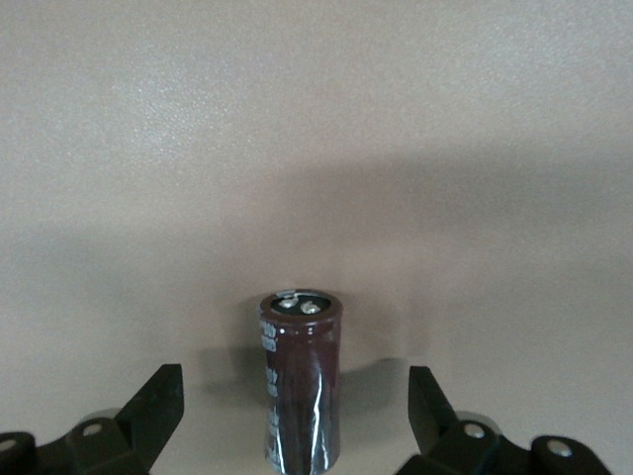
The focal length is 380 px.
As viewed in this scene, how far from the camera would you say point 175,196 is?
0.141m

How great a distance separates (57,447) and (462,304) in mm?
137

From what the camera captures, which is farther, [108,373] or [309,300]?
[108,373]

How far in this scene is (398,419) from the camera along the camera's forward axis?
0.524 ft

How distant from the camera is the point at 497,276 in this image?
14.4cm

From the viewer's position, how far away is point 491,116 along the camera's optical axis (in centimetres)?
13.2

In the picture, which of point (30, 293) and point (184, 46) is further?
point (30, 293)

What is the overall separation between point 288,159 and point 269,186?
1.2cm

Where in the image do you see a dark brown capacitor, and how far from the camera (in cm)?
(302, 386), 12.8 cm

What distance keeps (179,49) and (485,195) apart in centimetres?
11.8

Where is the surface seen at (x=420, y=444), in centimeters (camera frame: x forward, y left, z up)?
(13.0, -3.4, -6.9)

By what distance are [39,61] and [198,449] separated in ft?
0.534

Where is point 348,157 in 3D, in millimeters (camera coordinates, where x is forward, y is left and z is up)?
(136, -10, 30)

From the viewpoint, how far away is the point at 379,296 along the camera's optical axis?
14.8cm

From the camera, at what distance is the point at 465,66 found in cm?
12.8

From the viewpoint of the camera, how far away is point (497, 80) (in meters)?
0.129

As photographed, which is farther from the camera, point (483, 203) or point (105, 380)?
point (105, 380)

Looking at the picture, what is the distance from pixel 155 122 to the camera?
13.5 cm
